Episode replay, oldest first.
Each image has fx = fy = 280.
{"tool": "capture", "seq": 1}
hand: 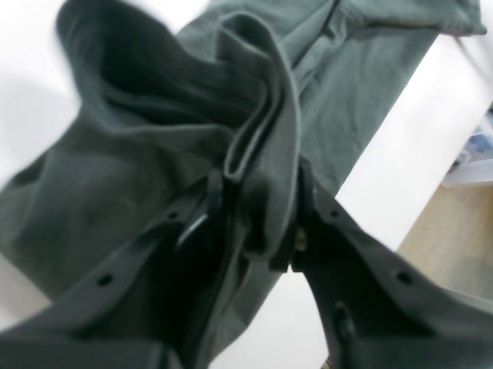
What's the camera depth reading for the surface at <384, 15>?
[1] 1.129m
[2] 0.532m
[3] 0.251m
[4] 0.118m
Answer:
[3] 0.251m
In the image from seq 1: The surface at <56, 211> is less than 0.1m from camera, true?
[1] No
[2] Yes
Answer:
[1] No
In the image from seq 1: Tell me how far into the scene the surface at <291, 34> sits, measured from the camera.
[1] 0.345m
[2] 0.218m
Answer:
[2] 0.218m
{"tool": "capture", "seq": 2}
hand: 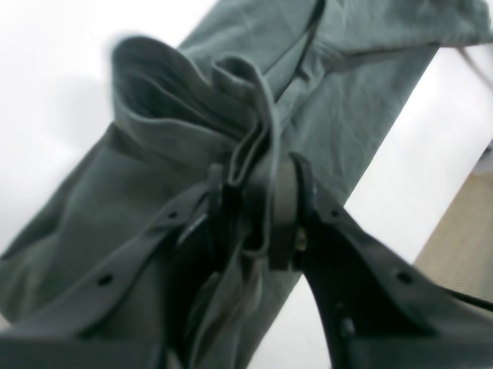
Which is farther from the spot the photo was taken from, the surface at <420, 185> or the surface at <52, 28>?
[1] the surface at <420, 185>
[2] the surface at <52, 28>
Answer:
[1] the surface at <420, 185>
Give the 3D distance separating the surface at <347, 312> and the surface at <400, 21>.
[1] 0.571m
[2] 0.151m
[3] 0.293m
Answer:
[3] 0.293m
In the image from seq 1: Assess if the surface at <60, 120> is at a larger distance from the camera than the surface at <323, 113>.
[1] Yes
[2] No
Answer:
[2] No
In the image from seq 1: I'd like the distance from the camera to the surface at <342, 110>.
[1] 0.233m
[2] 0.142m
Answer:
[1] 0.233m
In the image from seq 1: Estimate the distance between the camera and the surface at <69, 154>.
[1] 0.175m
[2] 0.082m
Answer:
[1] 0.175m
